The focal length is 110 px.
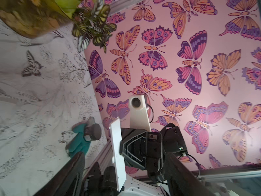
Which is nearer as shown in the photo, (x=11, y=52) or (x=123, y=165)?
(x=123, y=165)

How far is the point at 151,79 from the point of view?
641 millimetres

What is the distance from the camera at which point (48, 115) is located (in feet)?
1.125

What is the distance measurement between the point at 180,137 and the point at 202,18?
594 mm

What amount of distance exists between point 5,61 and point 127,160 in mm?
371

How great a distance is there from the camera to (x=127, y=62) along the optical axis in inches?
25.89

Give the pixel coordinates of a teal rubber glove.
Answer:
(79, 140)

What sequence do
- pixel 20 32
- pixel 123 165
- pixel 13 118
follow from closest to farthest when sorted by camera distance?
pixel 123 165
pixel 13 118
pixel 20 32

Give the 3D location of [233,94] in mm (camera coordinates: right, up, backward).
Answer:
(523, 18, -585)

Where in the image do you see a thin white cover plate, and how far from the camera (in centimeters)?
(118, 152), 16.4 centimeters

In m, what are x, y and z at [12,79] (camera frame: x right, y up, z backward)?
(-0.306, 0.045, -0.267)

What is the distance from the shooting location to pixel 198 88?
0.605 metres

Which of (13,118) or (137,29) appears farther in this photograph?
(137,29)

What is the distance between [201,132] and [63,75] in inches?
29.42

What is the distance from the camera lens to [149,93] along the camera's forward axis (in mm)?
652

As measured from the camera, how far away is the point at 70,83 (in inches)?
18.96

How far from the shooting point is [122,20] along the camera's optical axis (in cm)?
63.0

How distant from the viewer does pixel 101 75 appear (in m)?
0.700

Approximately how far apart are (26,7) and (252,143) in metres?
1.052
